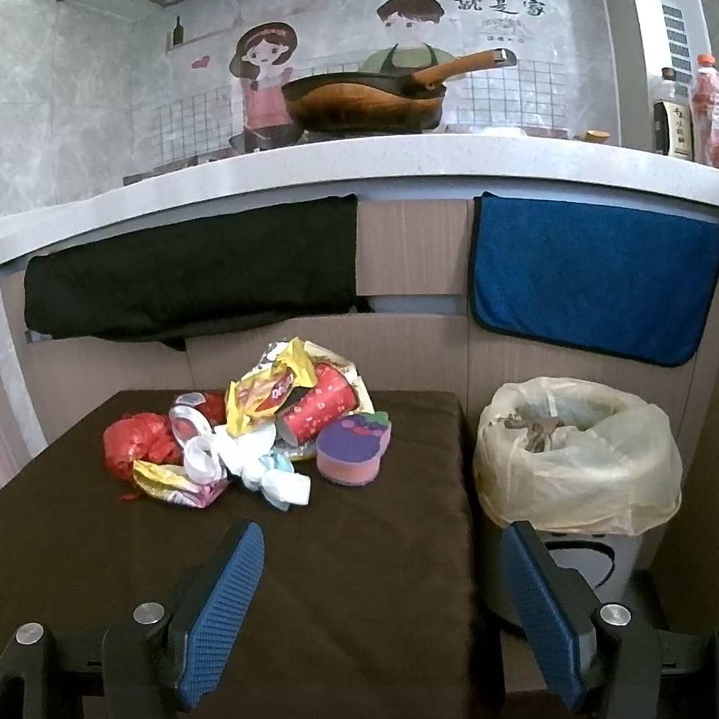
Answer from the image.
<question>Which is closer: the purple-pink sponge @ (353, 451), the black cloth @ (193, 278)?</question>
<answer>The purple-pink sponge is closest.</answer>
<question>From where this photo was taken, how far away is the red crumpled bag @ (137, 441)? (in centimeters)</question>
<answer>Looks like 42 centimeters.</answer>
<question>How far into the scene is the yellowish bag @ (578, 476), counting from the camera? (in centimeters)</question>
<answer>It's 39 centimeters away.</answer>
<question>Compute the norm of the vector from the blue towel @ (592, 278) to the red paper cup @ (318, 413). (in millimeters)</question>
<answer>388 millimeters or so.</answer>
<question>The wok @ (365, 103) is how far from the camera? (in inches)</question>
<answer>I'd say 23 inches.</answer>
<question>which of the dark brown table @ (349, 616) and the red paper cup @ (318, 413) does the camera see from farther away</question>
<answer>I'd go with the red paper cup.</answer>
